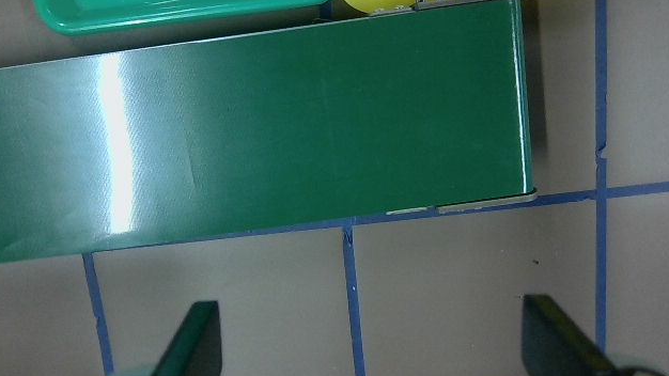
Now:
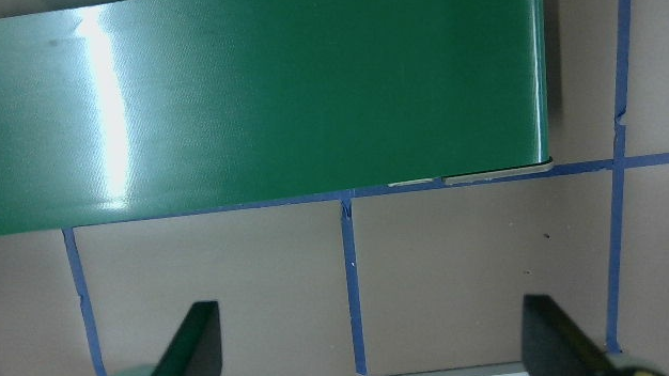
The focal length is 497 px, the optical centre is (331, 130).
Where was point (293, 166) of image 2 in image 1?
[299, 196]
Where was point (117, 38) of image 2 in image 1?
[142, 81]
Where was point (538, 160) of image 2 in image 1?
[523, 191]
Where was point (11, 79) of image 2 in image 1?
[46, 117]
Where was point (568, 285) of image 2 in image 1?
hidden
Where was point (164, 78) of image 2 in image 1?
[183, 116]
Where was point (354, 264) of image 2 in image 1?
[355, 288]
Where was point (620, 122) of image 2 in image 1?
[601, 155]
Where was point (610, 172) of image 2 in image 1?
[594, 202]
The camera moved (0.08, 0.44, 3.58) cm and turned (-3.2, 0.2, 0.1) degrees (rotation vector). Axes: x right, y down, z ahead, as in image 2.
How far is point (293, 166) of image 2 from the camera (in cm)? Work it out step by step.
In image 1: (299, 196)
Lens distortion: small
Without the rotation = (299, 196) rotated by (3.2, -0.2, -0.1) degrees = (298, 168)
Shift in x = 298 - 293 = 5 px, too small to triangulate
Depth ~ 34.8 cm
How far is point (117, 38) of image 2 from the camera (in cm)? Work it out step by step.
In image 1: (142, 81)
Lens distortion: small
Without the rotation = (142, 81) rotated by (3.2, -0.2, -0.1) degrees = (139, 53)
Shift in x = 139 - 117 = 22 px
Pixels from centre = 139 - 331 = -192 px
Depth = (focal length * move right - pixels from centre * move ahead) / shift = (497 * 0.08 - (-192) * 3.58) / 22 = (39.76 - (-687.36)) / 22 = 727.12 / 22 = 33.1 cm
